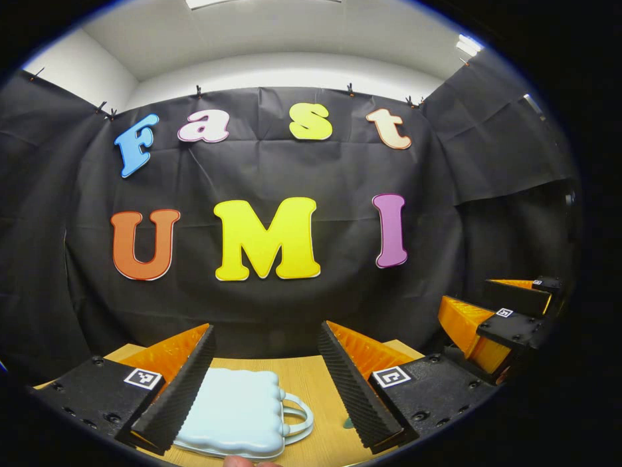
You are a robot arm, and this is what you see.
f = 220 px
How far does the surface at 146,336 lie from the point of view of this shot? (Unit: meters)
0.505 m.
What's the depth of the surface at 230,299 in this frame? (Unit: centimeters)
59.8 cm.
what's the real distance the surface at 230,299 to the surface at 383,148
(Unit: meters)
0.872 m.
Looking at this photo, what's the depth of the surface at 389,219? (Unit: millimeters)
748 mm.
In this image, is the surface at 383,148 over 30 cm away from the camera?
Yep.
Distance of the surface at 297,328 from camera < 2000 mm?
Yep.
